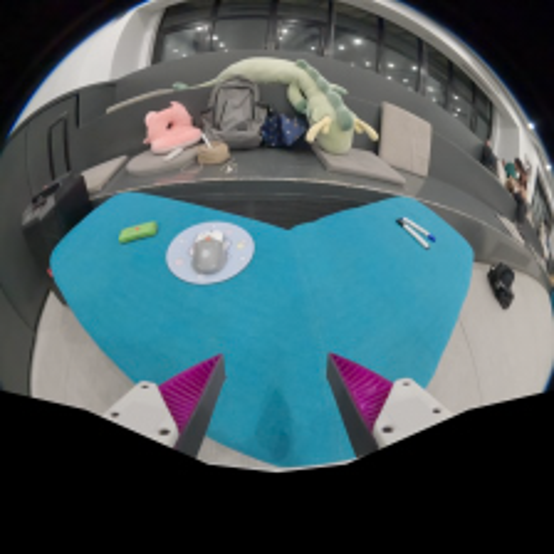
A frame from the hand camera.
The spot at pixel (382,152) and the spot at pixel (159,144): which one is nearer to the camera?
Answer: The spot at pixel (159,144), by the look of it.
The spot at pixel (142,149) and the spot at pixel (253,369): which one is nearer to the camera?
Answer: The spot at pixel (253,369), by the look of it.
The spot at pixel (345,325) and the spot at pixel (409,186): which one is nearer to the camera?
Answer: The spot at pixel (345,325), by the look of it.
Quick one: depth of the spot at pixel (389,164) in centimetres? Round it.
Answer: Estimated at 117 cm.
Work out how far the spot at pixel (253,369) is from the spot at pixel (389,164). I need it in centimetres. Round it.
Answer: It comes to 147 cm.
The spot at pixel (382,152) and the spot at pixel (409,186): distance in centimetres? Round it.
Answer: About 36 cm, straight-line.
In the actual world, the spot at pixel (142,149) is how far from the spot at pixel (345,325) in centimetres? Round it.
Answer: roughly 148 cm
